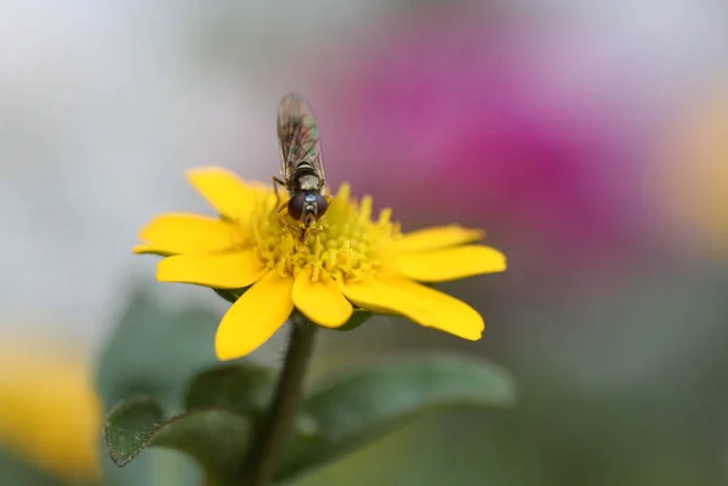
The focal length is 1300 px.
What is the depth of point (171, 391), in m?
0.072
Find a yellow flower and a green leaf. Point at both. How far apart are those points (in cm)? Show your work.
Yellow flower: at (316, 263), depth ≈ 6.4 cm
Green leaf: at (388, 402), depth ≈ 6.9 cm
Gap across the image ≈ 0.8 cm
Depth gap = 6.9 − 6.4 = 0.5 cm
Straight-line distance = √(gap across the image² + depth gap²) = √(0.8² + 0.5²) = 0.9 cm
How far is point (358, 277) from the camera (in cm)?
6.5
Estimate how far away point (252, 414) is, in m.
0.065
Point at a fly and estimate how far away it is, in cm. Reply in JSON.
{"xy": [300, 167], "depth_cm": 6.8}
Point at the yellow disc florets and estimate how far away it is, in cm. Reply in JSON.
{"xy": [326, 239], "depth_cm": 6.7}
